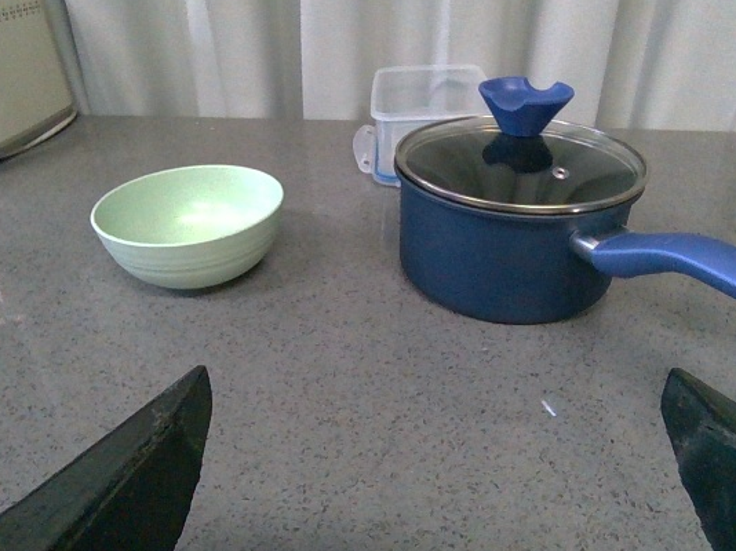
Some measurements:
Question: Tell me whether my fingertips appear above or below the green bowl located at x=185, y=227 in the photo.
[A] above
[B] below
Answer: [B]

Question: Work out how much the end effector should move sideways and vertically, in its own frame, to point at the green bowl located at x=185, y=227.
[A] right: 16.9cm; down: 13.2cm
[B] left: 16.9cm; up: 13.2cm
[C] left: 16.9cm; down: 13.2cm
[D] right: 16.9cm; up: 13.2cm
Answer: [C]

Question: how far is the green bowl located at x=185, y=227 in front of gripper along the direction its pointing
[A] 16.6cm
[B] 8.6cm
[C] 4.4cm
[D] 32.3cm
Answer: [D]

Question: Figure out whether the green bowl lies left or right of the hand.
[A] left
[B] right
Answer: [A]

